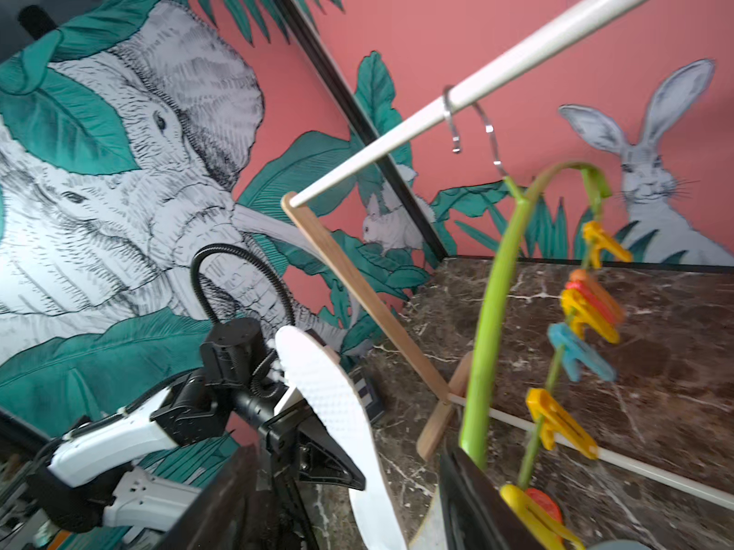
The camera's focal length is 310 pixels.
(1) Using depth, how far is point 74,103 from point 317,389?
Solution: Around 73.9cm, point to point.
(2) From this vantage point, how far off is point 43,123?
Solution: 55.1cm.
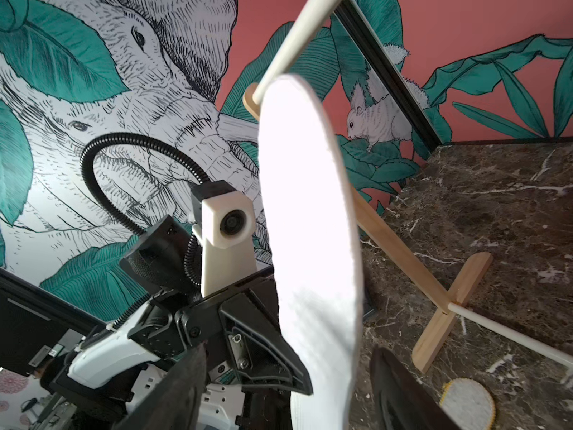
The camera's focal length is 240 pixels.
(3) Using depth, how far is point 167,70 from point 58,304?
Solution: Around 61.2cm, point to point.
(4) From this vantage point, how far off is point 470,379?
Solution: 34.1cm.
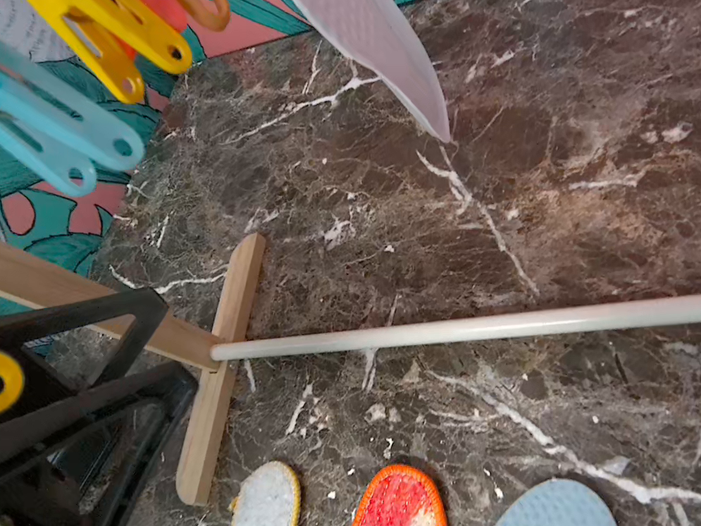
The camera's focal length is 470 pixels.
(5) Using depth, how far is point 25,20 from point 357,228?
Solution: Around 52.4cm, point to point.
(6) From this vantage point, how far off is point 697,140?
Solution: 26.9cm.
